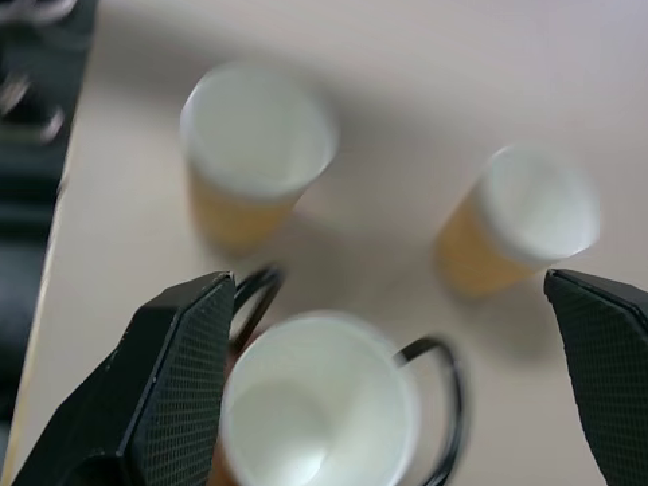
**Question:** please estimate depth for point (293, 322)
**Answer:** 8.3 in

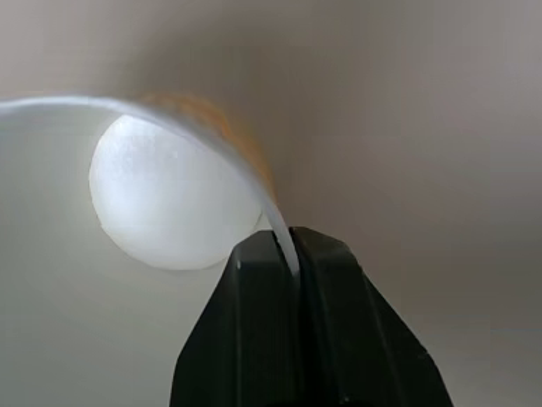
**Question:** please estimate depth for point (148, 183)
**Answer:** 6.0 in

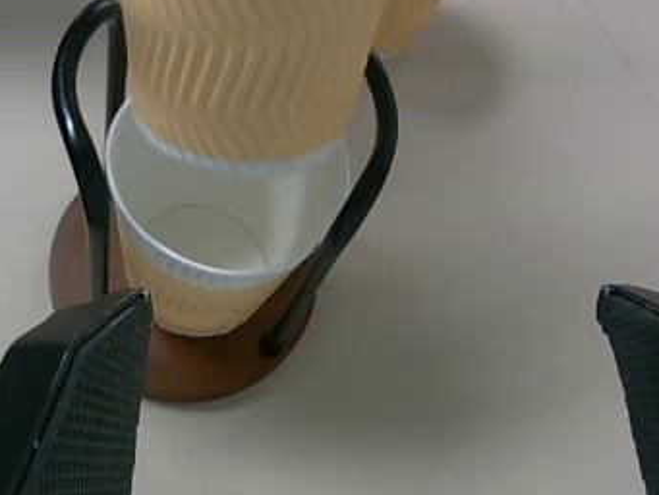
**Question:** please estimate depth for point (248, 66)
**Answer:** 6.4 in

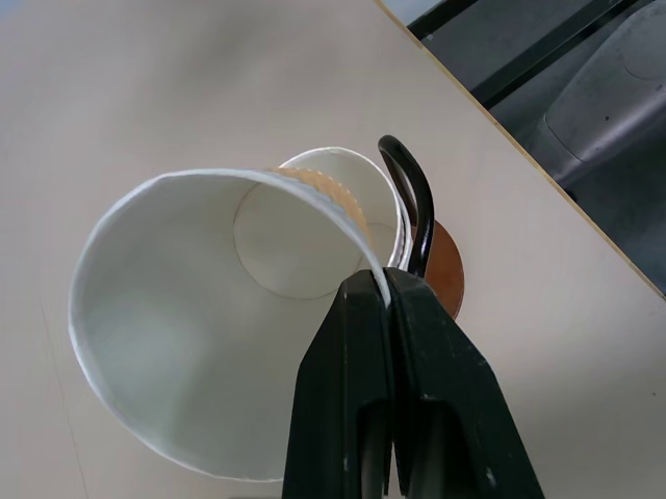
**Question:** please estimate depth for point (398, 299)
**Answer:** 3.0 in

